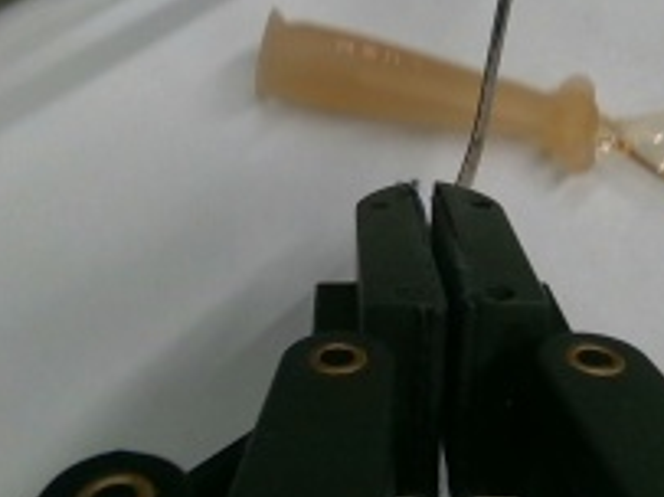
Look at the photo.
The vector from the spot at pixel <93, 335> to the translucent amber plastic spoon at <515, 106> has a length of 10.4 cm.
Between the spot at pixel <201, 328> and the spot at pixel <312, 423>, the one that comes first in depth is the spot at pixel <312, 423>.
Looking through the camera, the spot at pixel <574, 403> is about 6.5 cm away.
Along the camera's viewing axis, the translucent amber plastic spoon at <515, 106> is 16.1 cm out.
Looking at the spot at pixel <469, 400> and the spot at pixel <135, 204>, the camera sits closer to the spot at pixel <469, 400>.
